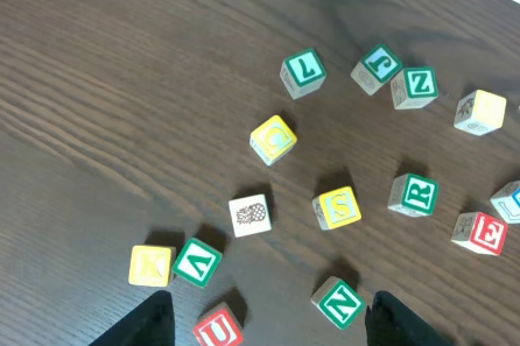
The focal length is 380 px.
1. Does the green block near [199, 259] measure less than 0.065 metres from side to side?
Yes
